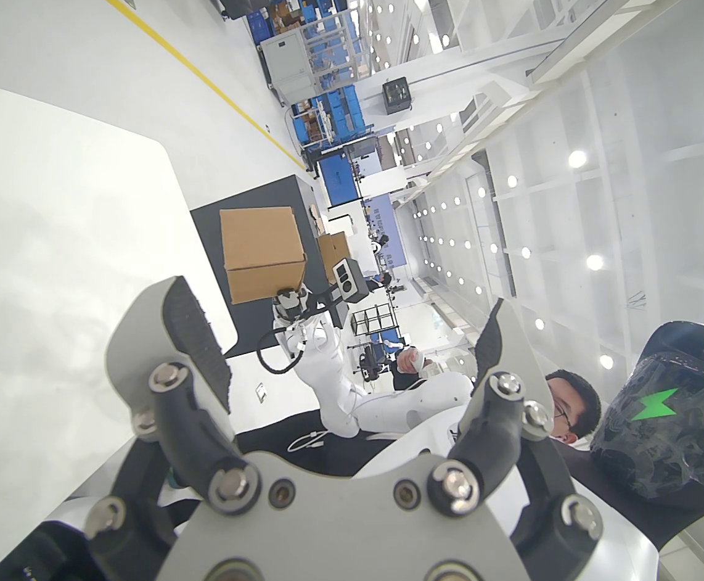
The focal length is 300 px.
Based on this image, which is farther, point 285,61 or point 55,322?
point 285,61

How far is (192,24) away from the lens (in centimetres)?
268.5

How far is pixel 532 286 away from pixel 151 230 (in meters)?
6.91

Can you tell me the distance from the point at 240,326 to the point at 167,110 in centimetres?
176.2

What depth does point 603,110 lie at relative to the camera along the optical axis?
394.5 centimetres

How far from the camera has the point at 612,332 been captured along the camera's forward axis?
4785 millimetres

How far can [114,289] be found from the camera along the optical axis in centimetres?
52.9

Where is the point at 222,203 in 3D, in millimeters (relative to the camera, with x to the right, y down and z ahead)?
(-592, -397, 1326)

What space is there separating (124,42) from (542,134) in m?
5.93

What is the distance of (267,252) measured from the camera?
0.31 meters

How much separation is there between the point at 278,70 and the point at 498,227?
5502mm

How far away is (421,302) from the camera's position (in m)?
7.27

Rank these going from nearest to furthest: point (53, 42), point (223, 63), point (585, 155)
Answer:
1. point (53, 42)
2. point (223, 63)
3. point (585, 155)

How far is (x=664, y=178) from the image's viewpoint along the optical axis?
11.569ft

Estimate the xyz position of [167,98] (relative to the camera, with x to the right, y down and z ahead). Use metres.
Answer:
(-1.338, -1.387, 2.017)

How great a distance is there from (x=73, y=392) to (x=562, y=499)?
1.923 ft

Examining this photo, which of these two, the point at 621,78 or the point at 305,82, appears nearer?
the point at 621,78

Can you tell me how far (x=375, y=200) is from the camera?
706.2 centimetres

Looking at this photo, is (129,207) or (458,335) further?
(458,335)

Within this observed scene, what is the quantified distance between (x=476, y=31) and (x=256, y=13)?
3902 mm

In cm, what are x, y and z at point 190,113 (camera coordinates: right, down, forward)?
(-131.8, -144.3, 230.3)

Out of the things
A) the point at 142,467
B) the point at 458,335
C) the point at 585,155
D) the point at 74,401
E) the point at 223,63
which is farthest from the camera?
the point at 458,335

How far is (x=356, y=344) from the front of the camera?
618.8 cm
